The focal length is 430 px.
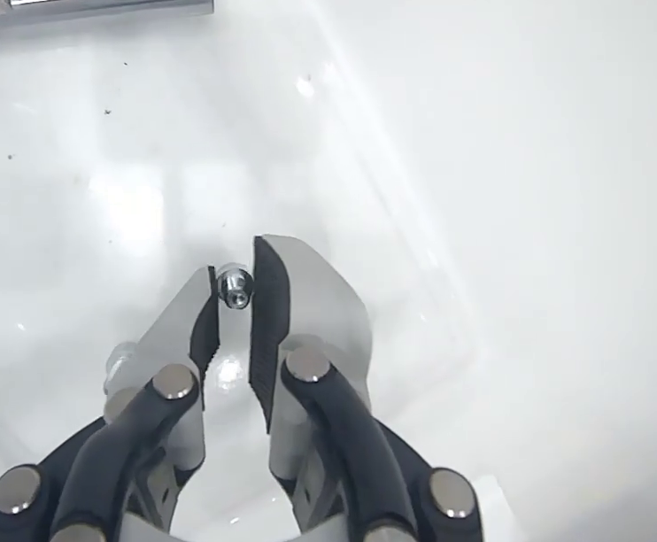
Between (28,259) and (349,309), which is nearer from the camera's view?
(349,309)

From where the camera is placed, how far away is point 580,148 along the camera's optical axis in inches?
6.62

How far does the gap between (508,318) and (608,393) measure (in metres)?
0.069

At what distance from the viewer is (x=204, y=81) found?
123 mm

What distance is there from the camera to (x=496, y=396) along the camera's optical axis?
190mm

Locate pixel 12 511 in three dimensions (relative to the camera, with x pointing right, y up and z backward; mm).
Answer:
(-48, -37, -59)

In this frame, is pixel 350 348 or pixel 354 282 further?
pixel 354 282

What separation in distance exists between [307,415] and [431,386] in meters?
0.110

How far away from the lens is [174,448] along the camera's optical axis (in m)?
0.078

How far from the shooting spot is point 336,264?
0.153 meters

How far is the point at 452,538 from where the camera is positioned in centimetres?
6.9

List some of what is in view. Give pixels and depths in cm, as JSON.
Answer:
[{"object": "small metal bolt", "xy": [235, 287], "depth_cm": 11.5}]

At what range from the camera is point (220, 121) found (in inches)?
5.03

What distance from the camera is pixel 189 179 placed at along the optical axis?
0.130 m

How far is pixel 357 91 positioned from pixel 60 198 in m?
0.101

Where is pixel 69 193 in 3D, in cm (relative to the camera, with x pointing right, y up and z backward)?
(-8.1, 2.3, -12.1)

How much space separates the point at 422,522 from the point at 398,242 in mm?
100

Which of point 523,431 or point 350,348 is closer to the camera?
point 350,348
